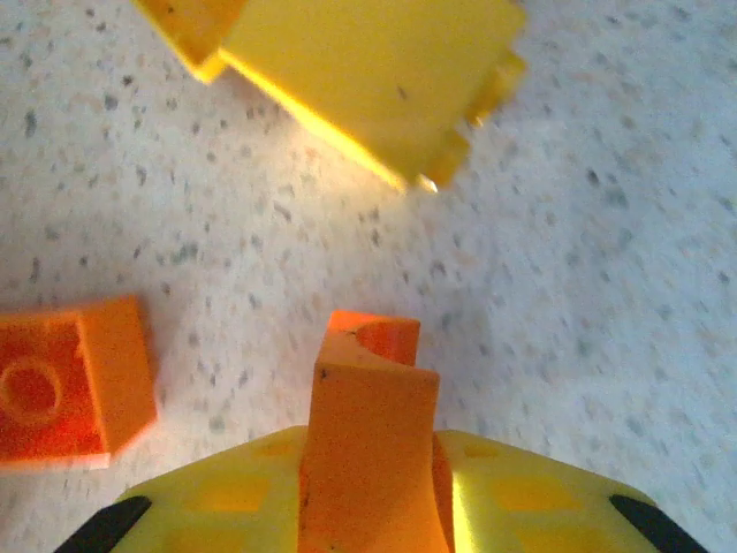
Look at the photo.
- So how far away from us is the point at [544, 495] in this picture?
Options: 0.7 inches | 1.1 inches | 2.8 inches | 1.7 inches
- 2.8 inches
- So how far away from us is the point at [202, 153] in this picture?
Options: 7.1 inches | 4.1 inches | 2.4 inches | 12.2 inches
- 4.1 inches
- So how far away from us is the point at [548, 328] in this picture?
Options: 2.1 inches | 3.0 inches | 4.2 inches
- 4.2 inches
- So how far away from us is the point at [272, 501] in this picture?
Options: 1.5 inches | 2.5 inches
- 2.5 inches
